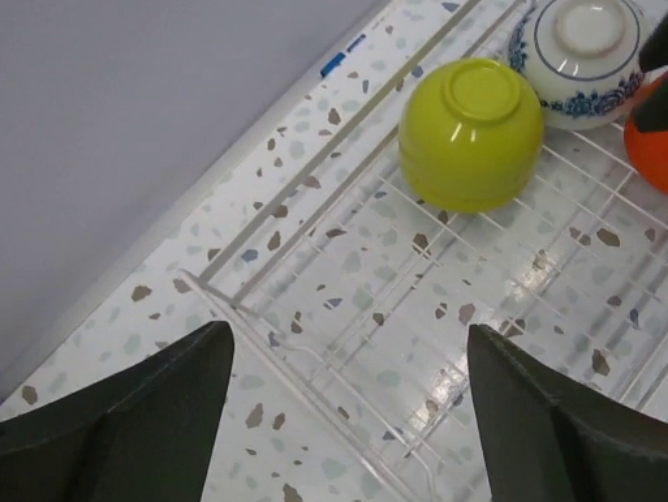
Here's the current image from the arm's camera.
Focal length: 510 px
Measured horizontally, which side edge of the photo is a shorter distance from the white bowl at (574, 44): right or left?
right
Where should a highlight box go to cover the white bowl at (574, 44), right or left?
right
